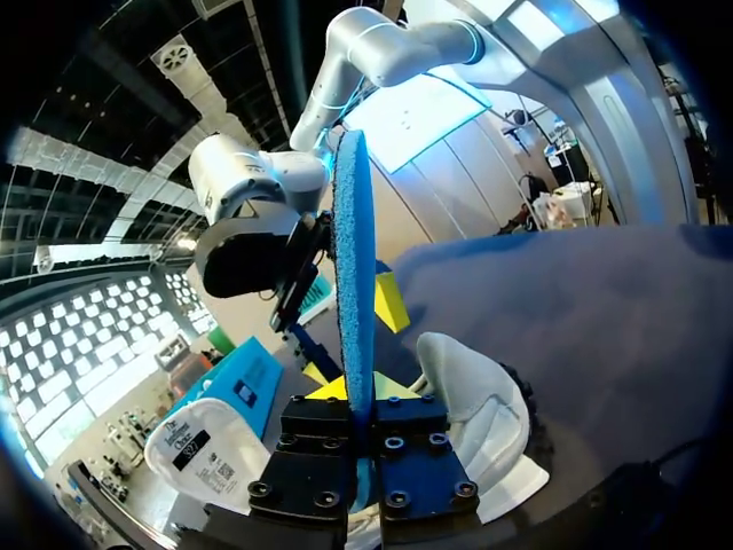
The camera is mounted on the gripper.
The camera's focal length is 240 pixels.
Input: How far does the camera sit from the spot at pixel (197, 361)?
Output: 275.4 cm
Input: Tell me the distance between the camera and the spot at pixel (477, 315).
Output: 30.9 cm
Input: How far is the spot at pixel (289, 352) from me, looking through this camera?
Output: 82.1 cm
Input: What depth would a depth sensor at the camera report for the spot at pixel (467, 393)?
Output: 8.8 cm
